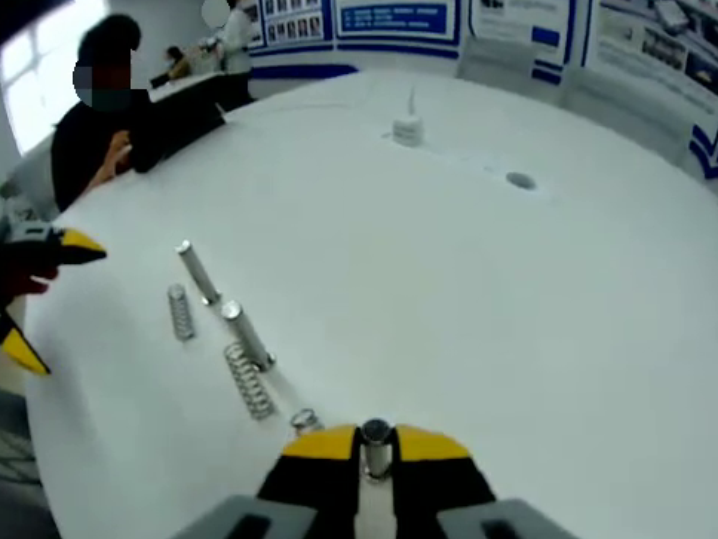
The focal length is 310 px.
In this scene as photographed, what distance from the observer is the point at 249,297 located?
23.5cm

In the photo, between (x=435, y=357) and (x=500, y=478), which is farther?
(x=435, y=357)

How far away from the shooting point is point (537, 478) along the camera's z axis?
123 millimetres

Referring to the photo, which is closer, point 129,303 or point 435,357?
point 435,357

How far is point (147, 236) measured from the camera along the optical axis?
314 millimetres

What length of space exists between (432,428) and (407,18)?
256.4 centimetres

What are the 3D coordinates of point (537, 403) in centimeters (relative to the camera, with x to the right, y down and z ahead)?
(10.9, 8.2, 15.6)

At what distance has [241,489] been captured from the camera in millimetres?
134

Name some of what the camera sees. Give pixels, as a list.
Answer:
- end pin (376, 434)

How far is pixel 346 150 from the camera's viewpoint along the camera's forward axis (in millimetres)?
414

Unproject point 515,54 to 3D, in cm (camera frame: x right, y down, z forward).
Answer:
(86.6, -124.6, 130.1)

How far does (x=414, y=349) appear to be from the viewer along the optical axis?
0.636 feet

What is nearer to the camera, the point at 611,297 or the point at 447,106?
the point at 611,297

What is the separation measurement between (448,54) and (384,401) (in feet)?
7.728

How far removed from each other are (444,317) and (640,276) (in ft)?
0.731

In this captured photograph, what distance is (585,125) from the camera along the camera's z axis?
0.569 meters

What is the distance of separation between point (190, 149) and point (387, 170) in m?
0.412

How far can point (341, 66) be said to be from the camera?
8.136 ft
